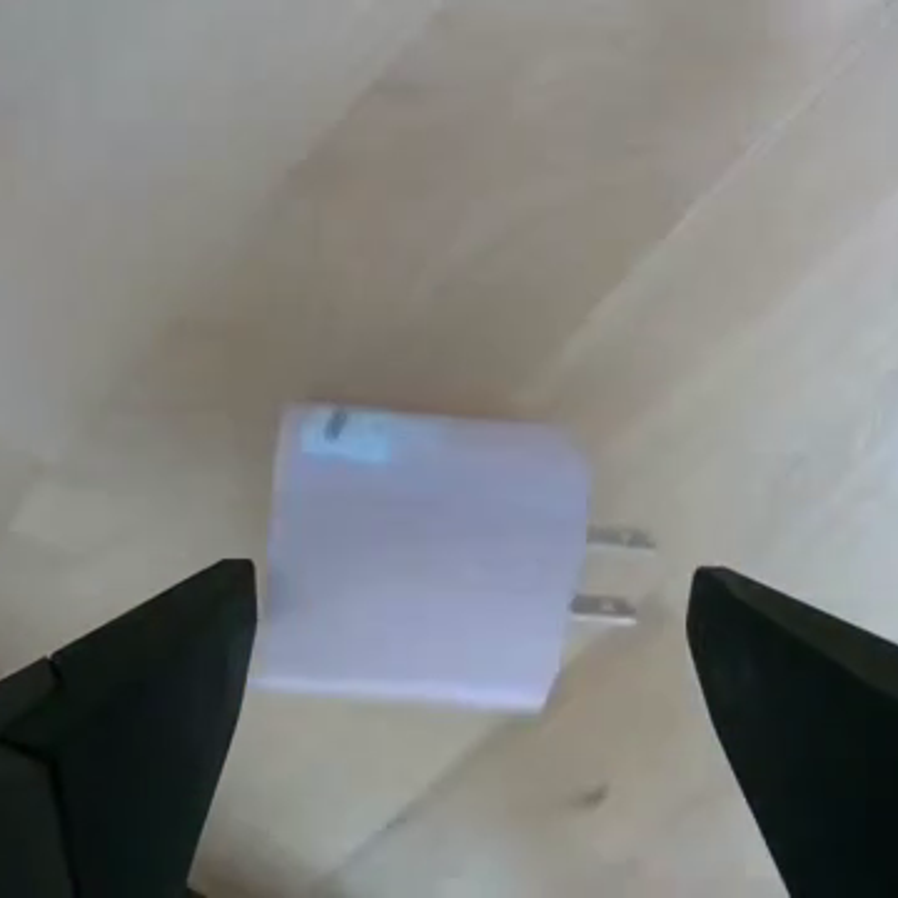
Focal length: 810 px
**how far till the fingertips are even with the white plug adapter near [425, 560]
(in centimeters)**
1.2 centimeters

